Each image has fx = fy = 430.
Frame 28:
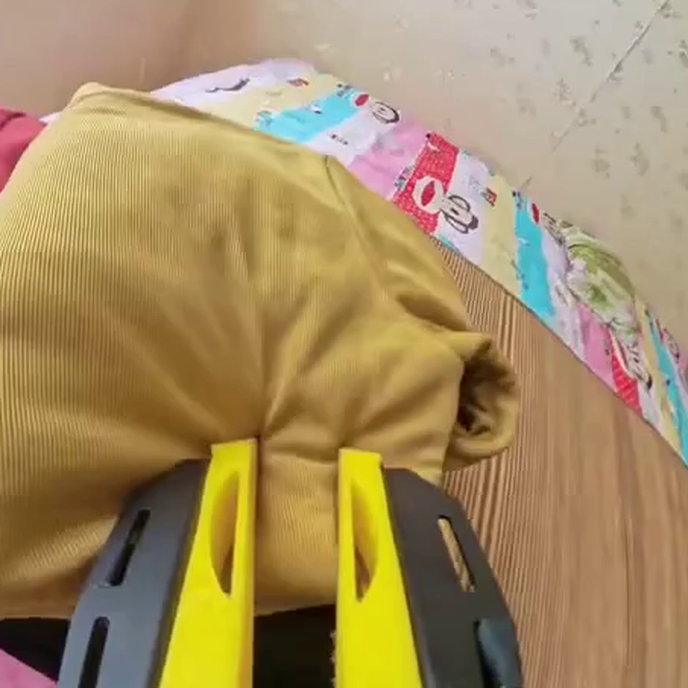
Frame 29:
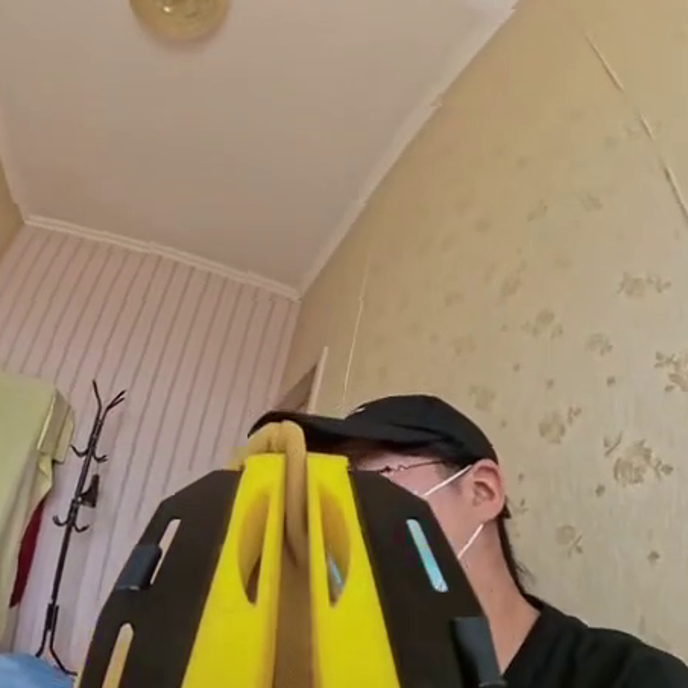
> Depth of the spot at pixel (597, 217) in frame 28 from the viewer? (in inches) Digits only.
75.5
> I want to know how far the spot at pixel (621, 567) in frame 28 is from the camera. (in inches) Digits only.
27.5
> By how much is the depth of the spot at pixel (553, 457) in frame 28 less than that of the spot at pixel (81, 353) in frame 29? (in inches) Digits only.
103.6
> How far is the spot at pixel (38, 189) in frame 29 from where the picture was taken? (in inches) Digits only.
135.4
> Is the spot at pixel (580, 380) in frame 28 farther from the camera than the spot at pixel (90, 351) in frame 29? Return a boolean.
False
